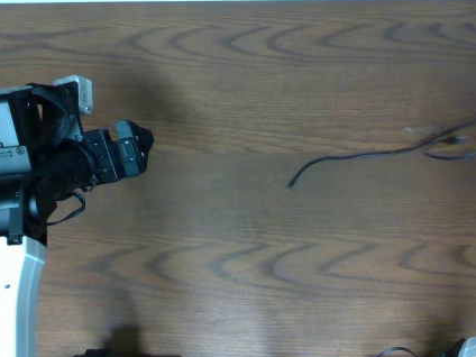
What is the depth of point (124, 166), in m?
0.61
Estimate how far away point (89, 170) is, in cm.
59.4
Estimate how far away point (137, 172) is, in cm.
60.9
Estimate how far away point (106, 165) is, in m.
0.60
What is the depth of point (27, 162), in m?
0.49
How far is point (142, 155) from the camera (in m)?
0.64
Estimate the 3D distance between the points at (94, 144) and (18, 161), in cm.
11.4
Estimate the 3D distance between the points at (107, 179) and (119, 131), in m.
0.06
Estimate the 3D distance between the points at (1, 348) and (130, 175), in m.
0.26
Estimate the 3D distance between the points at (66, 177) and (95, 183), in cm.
5.7
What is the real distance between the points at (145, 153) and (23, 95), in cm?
17.7
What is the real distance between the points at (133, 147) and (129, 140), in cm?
0.9
